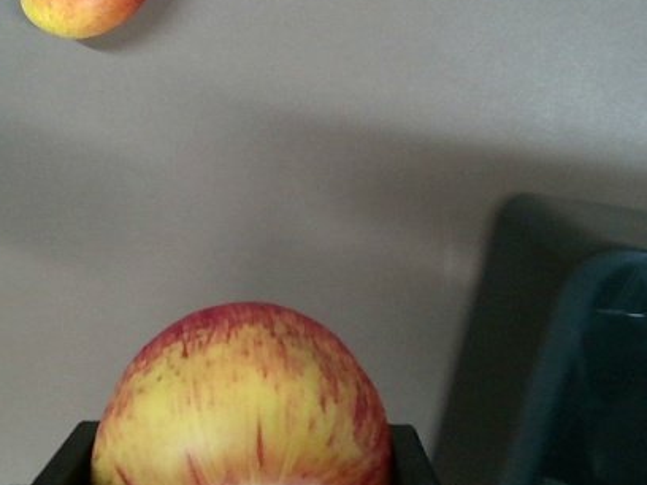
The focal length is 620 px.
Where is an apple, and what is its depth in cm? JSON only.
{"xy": [241, 452], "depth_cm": 12.1}
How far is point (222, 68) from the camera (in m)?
0.350
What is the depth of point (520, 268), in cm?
32.0
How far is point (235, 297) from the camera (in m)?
0.390
